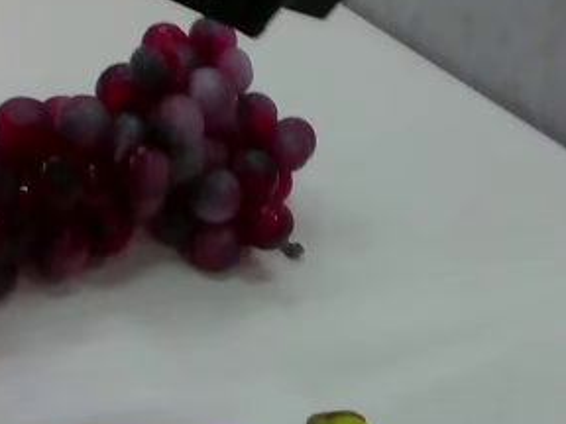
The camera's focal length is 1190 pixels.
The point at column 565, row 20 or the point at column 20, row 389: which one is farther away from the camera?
point at column 565, row 20
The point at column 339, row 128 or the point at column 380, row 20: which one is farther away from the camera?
point at column 380, row 20
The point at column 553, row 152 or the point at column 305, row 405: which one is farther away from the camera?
point at column 553, row 152
